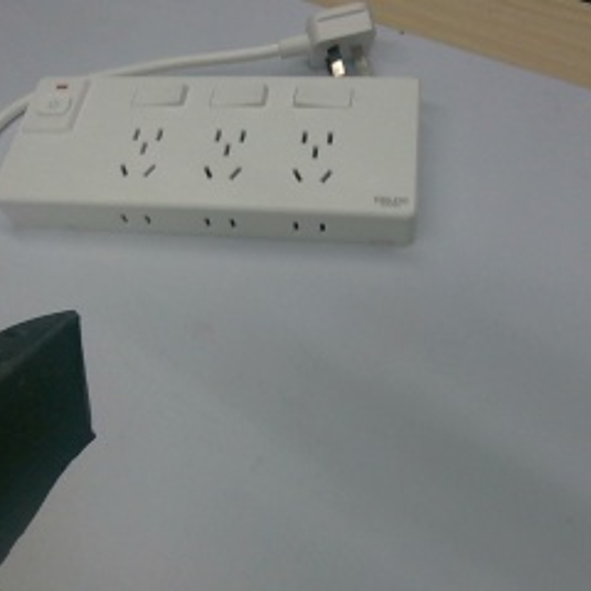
What is the distance between the camera and the plug?
28.5 cm
How long does the power strip measure from end to end?
20.9 cm
Checking: how far is the power strip from my camera right now?
26.2 cm
